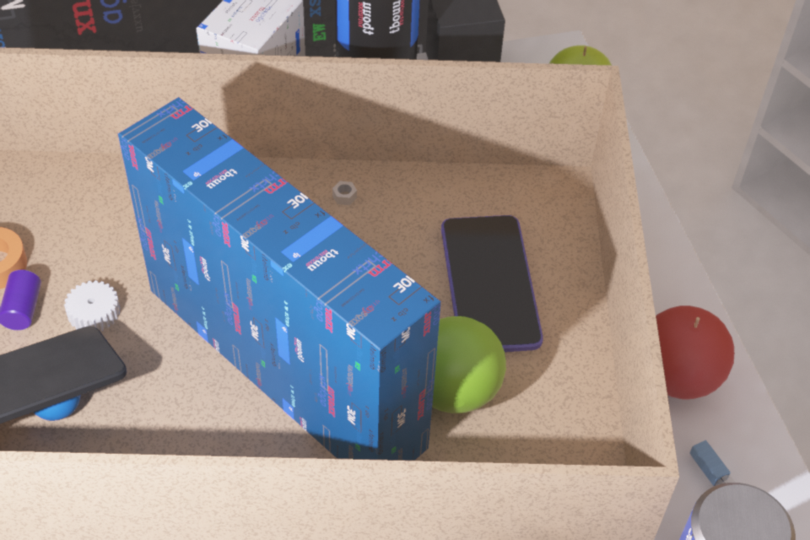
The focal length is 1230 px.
Depth reading at the nut?
[1] 43.7 inches
[2] 22.6 inches
[3] 6.0 inches
[4] 11.7 inches
[1]
How far is the box located at x=283, y=288 from me, looking through this camera?
[1] 75.2 inches
[2] 49.7 inches
[3] 113.9 inches
[4] 32.8 inches
[4]
To pick up the gear, how wide is it across?
[1] 1.7 inches
[2] 1.2 inches
[1]
Say the depth of the plug.
[1] 22.7 inches
[2] 36.8 inches
[3] 14.0 inches
[2]
i need the depth for the gear
[1] 39.6 inches
[2] 66.7 inches
[1]
